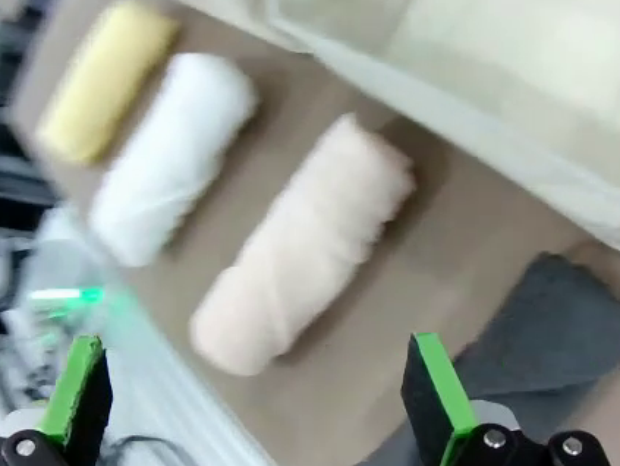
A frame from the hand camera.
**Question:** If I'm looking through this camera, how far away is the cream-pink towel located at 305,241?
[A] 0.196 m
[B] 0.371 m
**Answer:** B

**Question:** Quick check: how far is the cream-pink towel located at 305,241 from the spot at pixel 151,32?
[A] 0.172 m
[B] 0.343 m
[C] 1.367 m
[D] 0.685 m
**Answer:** B

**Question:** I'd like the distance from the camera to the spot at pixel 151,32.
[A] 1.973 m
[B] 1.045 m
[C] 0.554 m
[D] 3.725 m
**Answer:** C

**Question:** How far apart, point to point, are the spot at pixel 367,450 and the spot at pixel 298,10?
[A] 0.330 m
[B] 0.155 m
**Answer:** A

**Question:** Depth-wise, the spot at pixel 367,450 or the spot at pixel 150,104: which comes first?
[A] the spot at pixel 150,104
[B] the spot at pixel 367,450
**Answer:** B

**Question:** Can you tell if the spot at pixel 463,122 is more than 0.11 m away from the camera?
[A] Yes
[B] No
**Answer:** A

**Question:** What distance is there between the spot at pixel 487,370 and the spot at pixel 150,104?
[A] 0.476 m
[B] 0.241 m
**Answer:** A

